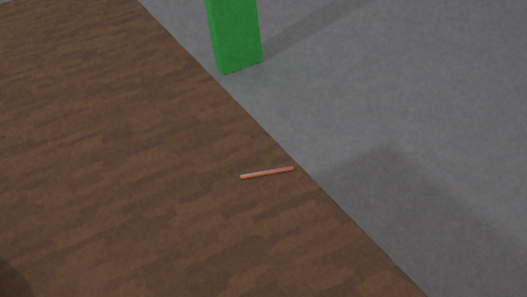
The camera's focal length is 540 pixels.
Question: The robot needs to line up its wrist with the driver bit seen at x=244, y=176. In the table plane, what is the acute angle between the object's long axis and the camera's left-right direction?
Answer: ~8°

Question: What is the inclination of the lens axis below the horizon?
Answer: ~37°

